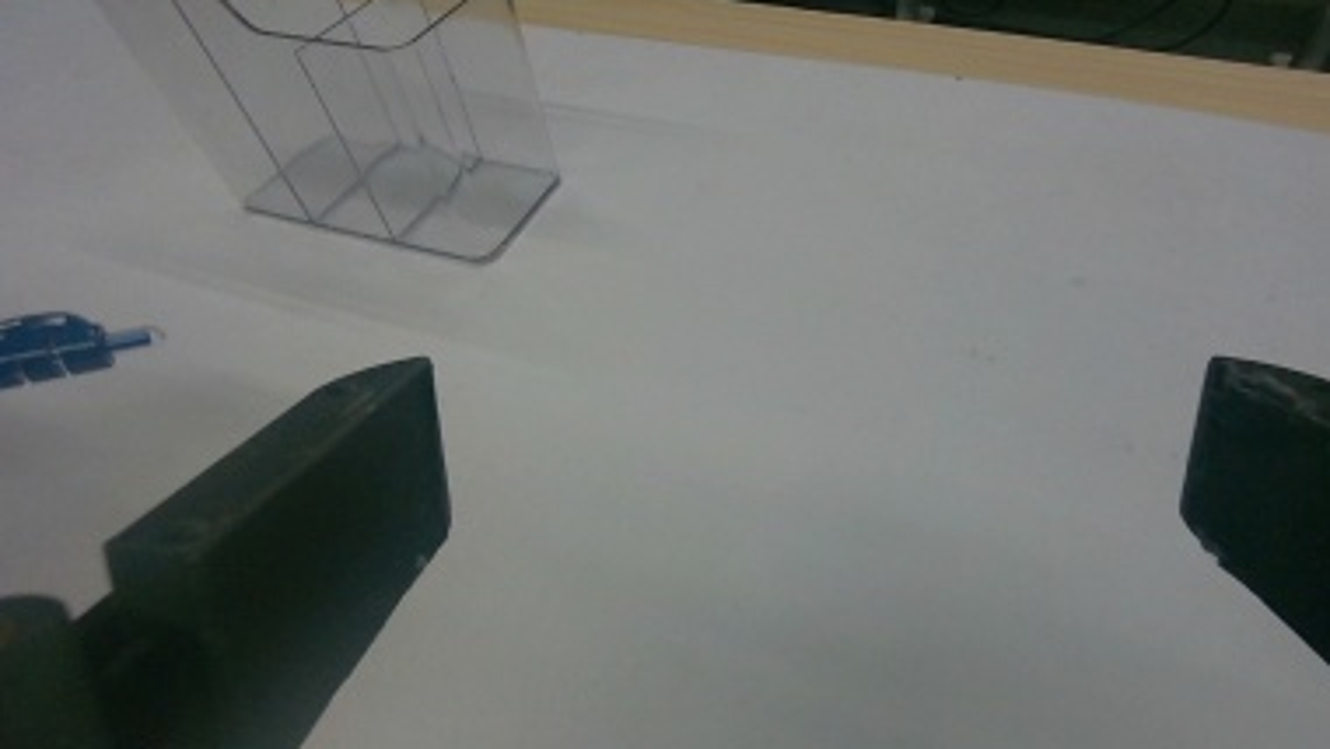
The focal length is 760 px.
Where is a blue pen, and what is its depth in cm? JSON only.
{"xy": [54, 344], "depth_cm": 17.8}
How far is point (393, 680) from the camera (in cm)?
18.3
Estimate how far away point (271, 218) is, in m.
0.31
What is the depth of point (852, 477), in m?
0.21
